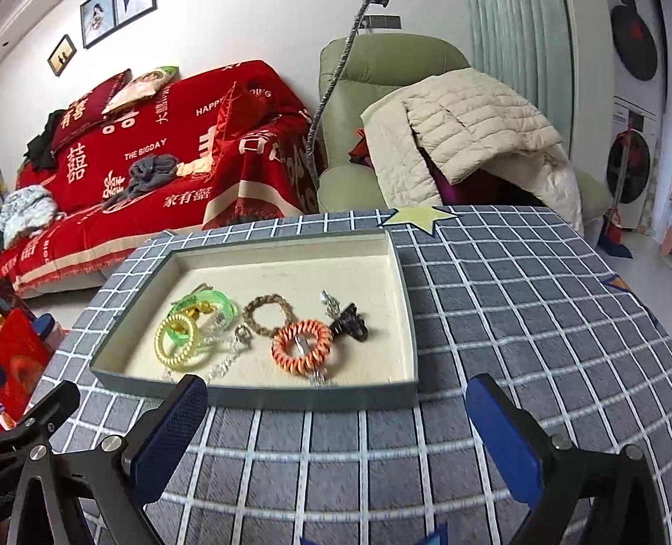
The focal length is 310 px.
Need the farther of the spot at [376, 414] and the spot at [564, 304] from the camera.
the spot at [564, 304]
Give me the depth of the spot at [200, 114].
137.6 cm
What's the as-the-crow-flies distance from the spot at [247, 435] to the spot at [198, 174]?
131.4 cm
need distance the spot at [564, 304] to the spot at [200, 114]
172.1 cm
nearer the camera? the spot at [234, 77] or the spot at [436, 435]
the spot at [436, 435]
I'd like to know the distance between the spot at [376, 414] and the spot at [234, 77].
170.1 cm
